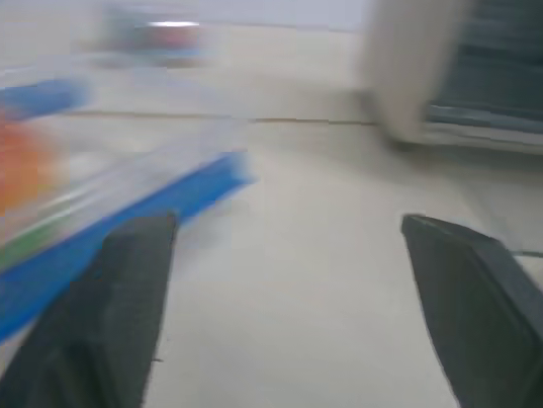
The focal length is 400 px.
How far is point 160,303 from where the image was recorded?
0.082 meters

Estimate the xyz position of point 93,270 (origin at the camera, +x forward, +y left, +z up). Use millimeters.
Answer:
(68, 31, -12)

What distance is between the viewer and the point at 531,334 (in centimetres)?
6.0

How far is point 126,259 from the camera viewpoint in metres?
0.070

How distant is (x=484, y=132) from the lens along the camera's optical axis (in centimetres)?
28.2

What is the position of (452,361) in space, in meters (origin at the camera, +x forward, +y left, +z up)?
(0.076, -0.034, -0.030)

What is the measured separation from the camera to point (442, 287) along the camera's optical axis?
0.081m

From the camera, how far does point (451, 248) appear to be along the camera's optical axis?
0.259ft

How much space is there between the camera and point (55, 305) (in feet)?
0.205

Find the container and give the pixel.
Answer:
(31, 200)

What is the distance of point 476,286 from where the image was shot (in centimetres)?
7.0
